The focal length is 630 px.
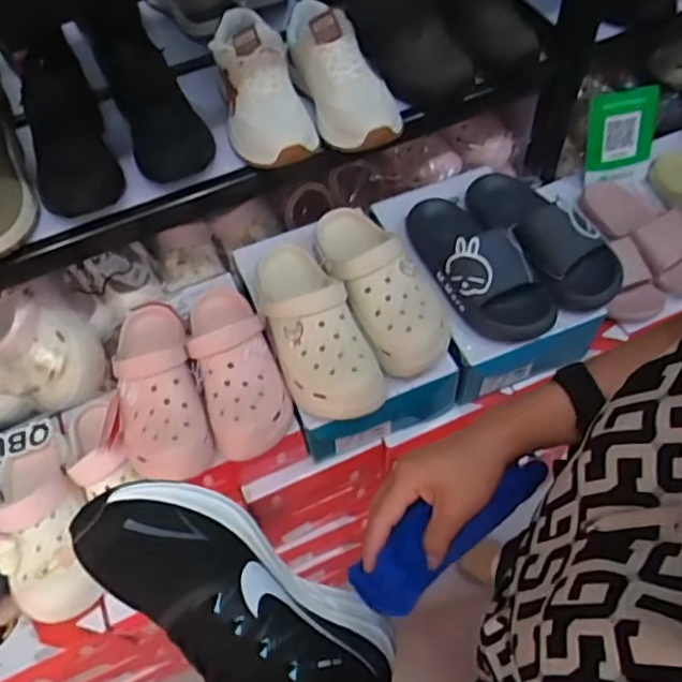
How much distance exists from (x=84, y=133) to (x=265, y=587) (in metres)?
0.64

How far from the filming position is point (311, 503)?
0.92 metres

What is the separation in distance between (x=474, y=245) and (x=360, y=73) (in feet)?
0.86

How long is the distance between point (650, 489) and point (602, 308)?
0.53m

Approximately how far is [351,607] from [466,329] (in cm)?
41.0

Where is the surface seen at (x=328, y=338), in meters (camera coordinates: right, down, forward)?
(-0.014, -0.003, 0.736)

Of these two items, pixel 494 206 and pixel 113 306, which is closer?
pixel 494 206

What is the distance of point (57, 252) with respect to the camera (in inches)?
30.90

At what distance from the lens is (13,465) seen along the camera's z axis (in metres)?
0.81

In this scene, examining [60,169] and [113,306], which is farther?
[113,306]

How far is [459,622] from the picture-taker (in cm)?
130.3

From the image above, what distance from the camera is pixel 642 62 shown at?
1039mm

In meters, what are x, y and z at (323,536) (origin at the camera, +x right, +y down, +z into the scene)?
(-0.029, 0.324, 1.038)

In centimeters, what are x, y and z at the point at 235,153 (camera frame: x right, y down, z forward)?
(-14.0, -24.8, 83.1)

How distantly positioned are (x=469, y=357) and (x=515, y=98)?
0.40 metres

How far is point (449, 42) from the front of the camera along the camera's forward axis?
0.83m

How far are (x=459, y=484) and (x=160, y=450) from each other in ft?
1.21

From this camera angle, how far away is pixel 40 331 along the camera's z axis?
869mm

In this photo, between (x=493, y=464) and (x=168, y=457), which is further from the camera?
(x=168, y=457)

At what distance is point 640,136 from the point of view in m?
1.00

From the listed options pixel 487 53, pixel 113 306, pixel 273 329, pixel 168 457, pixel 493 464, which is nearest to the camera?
pixel 493 464

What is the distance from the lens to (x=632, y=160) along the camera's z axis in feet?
3.35

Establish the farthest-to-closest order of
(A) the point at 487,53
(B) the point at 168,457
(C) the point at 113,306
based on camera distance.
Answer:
(C) the point at 113,306, (A) the point at 487,53, (B) the point at 168,457
